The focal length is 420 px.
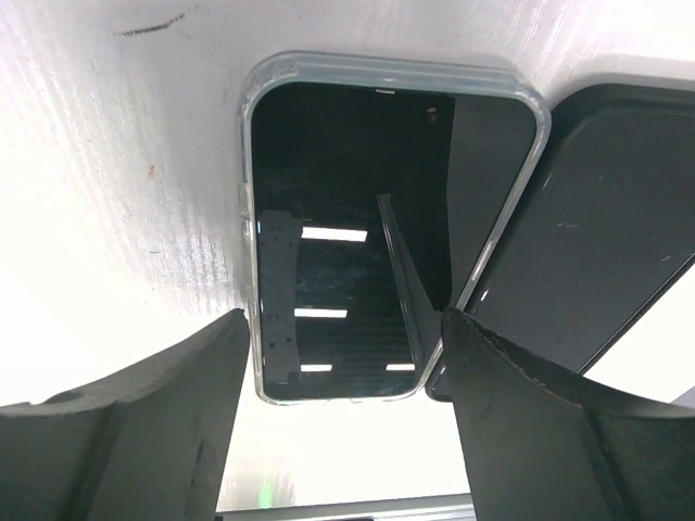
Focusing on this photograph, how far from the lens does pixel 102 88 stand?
0.10 metres

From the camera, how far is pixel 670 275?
0.500 feet

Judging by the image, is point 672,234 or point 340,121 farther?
point 672,234

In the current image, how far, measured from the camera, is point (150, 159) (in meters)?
0.11

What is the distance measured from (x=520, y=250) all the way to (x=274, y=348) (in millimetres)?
97

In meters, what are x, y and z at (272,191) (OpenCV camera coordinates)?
(-0.021, -0.020, 0.113)

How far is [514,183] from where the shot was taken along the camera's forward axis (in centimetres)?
11.8

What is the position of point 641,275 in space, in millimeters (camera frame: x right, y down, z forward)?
(105, 3, 151)

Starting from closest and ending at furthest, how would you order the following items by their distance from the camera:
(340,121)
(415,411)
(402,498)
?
(340,121) → (415,411) → (402,498)

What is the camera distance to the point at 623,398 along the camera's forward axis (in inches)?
2.76

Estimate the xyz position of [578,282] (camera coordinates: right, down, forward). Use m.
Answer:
(0.082, 0.006, 0.151)

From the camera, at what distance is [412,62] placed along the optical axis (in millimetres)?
98

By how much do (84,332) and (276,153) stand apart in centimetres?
10.9

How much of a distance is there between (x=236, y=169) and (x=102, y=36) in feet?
0.13

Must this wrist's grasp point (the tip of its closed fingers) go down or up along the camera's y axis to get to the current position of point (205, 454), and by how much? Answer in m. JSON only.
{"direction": "down", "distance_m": 0.029}

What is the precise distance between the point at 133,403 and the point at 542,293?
136 millimetres

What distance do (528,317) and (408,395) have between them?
71 millimetres

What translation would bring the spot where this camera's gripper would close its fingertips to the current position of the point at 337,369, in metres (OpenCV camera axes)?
(-0.004, 0.026, 0.031)

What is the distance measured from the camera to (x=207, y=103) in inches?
3.99

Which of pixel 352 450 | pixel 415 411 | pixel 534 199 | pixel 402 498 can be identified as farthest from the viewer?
pixel 402 498

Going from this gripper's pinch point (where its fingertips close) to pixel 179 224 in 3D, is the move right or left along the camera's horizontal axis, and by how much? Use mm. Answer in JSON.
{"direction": "left", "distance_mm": 49}

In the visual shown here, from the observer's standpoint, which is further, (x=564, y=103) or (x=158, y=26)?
(x=564, y=103)

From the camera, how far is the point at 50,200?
0.12m

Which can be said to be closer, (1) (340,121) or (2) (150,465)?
(2) (150,465)

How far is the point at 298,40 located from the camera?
0.306ft

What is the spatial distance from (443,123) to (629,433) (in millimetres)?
78

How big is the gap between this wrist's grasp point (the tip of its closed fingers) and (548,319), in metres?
0.08
